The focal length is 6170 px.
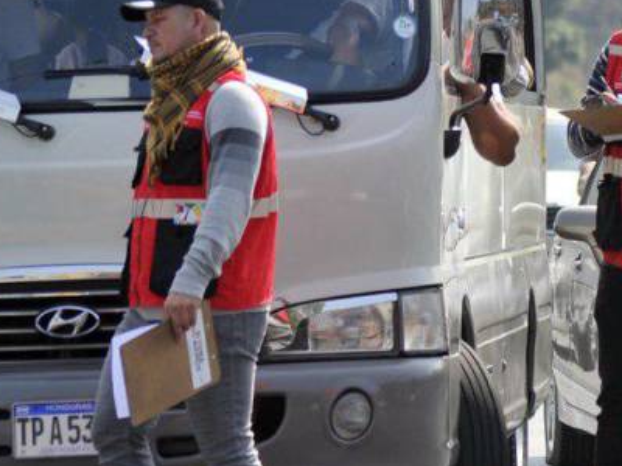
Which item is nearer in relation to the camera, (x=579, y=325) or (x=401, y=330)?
(x=401, y=330)

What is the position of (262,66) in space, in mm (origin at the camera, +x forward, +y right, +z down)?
(16583, -132, -449)

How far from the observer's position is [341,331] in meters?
16.4

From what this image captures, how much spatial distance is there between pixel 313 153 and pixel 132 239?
1061 mm

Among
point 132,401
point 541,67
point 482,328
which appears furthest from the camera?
point 541,67

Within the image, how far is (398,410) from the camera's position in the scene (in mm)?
16302

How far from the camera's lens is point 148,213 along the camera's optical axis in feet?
50.5

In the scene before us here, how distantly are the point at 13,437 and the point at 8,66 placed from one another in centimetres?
103

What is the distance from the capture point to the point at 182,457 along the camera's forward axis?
1632 cm

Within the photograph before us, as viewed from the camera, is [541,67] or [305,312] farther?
[541,67]

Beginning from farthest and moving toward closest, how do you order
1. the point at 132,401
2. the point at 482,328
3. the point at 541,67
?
the point at 541,67, the point at 482,328, the point at 132,401

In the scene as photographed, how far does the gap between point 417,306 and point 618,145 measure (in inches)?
70.0

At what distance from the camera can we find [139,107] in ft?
53.8

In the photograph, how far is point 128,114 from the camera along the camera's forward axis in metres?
16.4

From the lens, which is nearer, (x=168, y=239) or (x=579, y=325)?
(x=168, y=239)

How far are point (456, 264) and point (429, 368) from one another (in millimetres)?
887

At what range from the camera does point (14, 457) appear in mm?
16189

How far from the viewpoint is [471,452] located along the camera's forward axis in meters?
17.4

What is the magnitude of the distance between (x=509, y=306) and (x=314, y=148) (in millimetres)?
3730

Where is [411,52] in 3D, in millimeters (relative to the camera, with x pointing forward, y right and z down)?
(16713, 272, -491)

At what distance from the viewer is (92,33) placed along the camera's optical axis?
1658cm

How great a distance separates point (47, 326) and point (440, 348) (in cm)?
107

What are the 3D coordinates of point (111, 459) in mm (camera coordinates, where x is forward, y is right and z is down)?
(15572, -503, 570)
